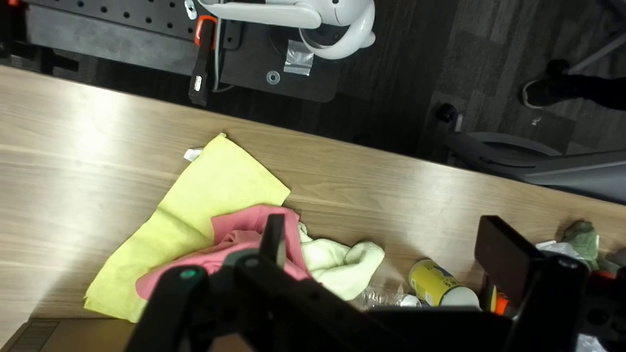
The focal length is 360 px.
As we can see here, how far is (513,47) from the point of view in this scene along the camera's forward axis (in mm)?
1428

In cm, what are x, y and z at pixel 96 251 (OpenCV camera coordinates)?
(-34.3, 11.5, 56.5)

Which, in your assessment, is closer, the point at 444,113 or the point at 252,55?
the point at 252,55

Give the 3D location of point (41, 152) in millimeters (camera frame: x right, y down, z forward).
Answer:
(-393, -37, 517)

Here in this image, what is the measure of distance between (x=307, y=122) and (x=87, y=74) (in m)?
0.720

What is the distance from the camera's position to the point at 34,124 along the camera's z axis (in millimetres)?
508

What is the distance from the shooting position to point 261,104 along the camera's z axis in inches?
49.35

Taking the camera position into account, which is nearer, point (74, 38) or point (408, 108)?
point (74, 38)

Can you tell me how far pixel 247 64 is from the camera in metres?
0.508

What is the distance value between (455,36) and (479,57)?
134mm

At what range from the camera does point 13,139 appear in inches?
19.92

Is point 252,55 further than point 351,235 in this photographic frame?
No

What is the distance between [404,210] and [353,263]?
139 millimetres

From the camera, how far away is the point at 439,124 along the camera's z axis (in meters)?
1.415

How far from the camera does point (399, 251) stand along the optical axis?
0.694 meters

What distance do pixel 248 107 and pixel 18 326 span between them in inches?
34.11

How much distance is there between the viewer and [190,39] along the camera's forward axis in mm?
480
